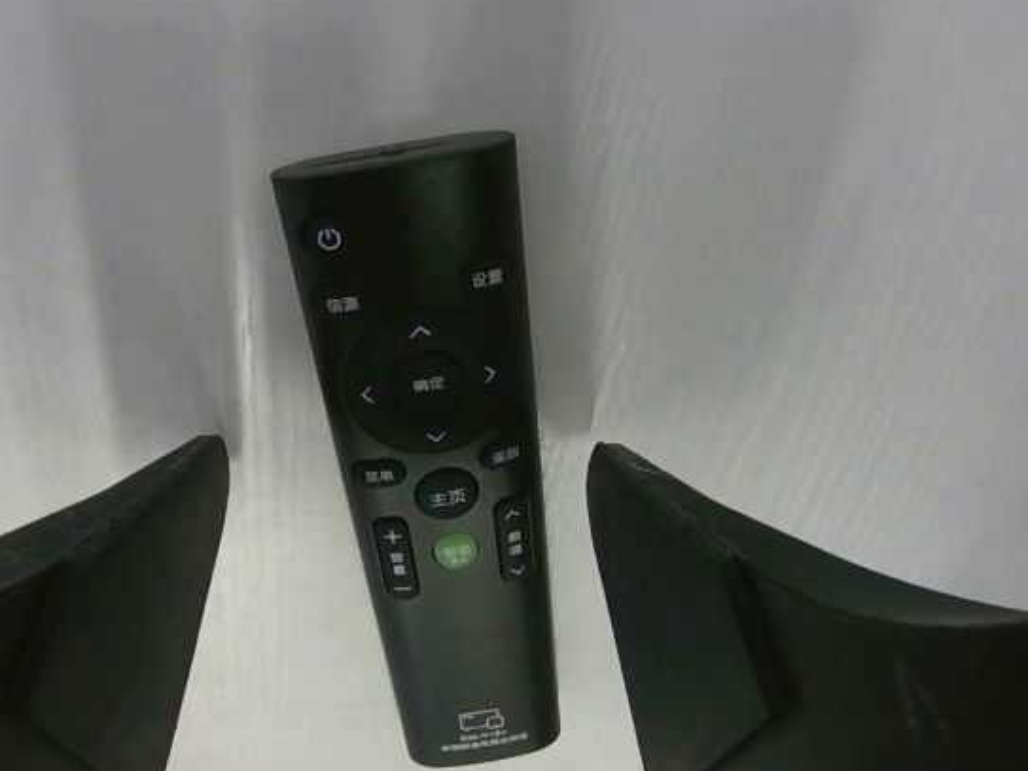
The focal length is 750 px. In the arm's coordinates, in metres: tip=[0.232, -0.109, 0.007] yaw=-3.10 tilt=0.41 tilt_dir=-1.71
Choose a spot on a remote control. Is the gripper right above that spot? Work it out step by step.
Remote control: pixel (406, 241)
Going straight down, the gripper lands at: (405, 456)
Error right in the picture ≈ -0.001 m
Error up in the picture ≈ 0.048 m
Picture right, in the arm's axes = (cos(yaw), sin(yaw)) = (cos(-3.10), sin(-3.10)) = (-0.999, -0.042)
Picture up, in the arm's axes = (-sin(yaw), cos(yaw)) = (0.042, -0.999)
Move = error right × picture right + error up × picture up = -0.001 × (-0.999, -0.042) + 0.048 × (0.042, -0.999) = (0.003, -0.048) m
Target = tip + move = (0.232, -0.109) + (0.003, -0.048) = (0.235, -0.157) m
Distance to move = √(0.003² + (-0.048)²) = 0.048 m
Lined up (within 0.02 m)? 0.048 ≥ 0.02, so no
